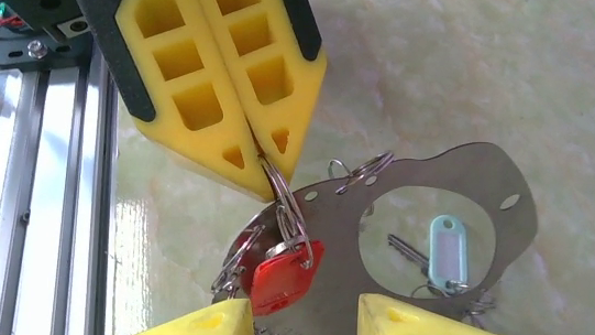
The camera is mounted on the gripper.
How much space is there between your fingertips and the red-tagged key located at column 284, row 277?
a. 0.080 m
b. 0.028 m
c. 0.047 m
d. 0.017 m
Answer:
b.
